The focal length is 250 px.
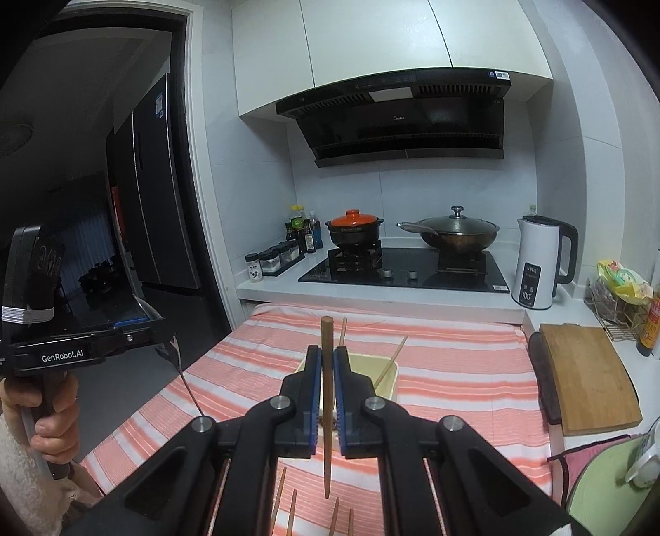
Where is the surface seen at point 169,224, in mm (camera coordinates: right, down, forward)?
(-724, -278, 992)

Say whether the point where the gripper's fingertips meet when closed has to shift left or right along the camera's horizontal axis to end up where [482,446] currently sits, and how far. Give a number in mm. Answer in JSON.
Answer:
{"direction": "right", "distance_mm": 41}

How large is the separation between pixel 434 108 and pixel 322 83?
1.457ft

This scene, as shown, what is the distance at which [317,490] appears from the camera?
0.970ft

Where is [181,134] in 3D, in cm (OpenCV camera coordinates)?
(-55.8, -58.0, 73.6)

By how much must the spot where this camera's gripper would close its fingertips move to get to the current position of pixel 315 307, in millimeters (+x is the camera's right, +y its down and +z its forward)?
(-36, 35, 693)

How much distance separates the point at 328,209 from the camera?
4.492 ft

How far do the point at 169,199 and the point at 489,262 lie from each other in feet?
4.55

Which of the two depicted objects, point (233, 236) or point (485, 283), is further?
point (233, 236)

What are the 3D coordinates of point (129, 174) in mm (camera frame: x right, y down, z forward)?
(-1164, -654, 1060)

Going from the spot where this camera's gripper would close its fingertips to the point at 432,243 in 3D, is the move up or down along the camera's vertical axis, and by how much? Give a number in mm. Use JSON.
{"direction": "up", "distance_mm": 187}

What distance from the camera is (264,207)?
3.815 feet

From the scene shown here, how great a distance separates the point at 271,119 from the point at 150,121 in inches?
24.51

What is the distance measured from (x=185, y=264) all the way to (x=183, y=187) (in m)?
0.36

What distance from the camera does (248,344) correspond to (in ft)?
2.24

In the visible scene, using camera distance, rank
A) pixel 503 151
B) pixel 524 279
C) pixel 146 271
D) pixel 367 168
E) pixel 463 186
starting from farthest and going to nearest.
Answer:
pixel 146 271, pixel 367 168, pixel 463 186, pixel 503 151, pixel 524 279

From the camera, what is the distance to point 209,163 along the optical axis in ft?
2.69

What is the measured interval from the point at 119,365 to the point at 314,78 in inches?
107.74

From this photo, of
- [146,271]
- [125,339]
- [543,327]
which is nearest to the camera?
[125,339]

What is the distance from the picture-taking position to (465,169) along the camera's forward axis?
0.97 m

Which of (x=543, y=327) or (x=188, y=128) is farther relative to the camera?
(x=188, y=128)

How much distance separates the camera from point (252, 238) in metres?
1.10

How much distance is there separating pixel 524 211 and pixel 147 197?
73.74 inches

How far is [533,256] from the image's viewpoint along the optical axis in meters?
0.50

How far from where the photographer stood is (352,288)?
0.83 metres

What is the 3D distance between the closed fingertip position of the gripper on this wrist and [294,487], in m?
0.33

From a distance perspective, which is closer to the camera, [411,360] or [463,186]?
[411,360]
